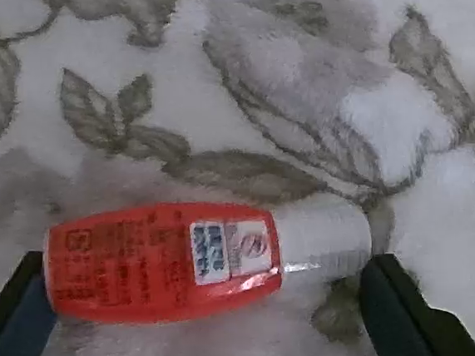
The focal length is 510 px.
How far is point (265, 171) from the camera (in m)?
0.136
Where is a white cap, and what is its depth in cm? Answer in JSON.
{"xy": [322, 232], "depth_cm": 11.8}
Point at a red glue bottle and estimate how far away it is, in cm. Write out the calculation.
Position in the image: (155, 262)
Edge pixels: (202, 202), (212, 312)
Span in the image = √((212 - 202)² + (312 - 202)²) = 110 px
True span ≈ 2.4 cm
Distance from the camera = focal length · true span / span in the image = 510 · 2.4 / 110 = 11.1 cm
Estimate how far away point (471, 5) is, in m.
0.163
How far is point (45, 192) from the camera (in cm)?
13.5
